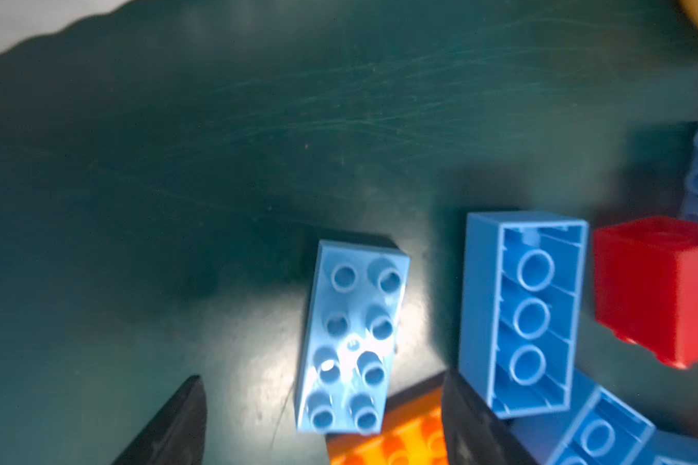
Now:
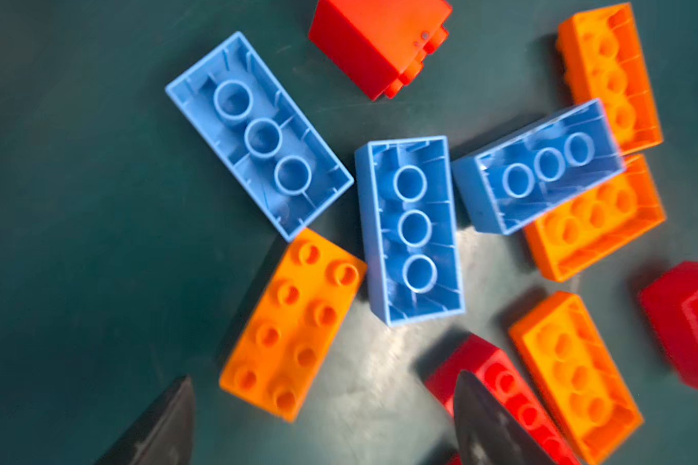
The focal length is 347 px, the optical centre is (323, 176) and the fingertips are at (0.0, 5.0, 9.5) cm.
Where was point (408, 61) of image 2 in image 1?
[691, 358]
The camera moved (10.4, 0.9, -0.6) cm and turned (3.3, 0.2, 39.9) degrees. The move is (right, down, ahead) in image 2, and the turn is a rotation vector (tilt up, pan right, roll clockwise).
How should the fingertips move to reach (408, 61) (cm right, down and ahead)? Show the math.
Same point in image 1: (691, 358)
Lens distortion: small
Corrected for the turn = (691, 358) rotated by (-3.3, -0.2, -39.9) degrees = (730, 98)
Disparity in x = 730 - 408 = 322 px
Pixels from centre = 730 - 323 = 407 px
Depth = (focal length × move right - pixels from centre × move ahead) / disparity = (347 × 10.4 - 407 × (-0.6)) / 322 = (3608.8 - (-244.2)) / 322 = 3853 / 322 = 12.0 cm
Right of the camera ≈ 2.9 cm
Down from the camera ≈ -3.8 cm
Offset = (right, down, depth) - fingertips = (2.9, -3.8, 12.0) - (0.0, 5.0, 9.5) = (2.9, -8.8, 2.5) cm
Is that point where the fingertips would close? no
